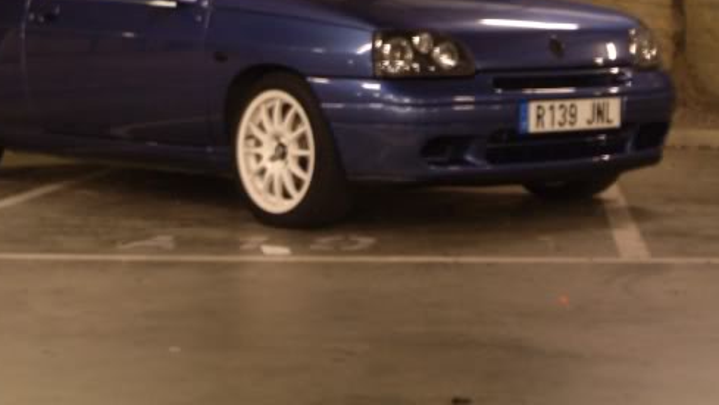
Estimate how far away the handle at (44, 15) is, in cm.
698.2
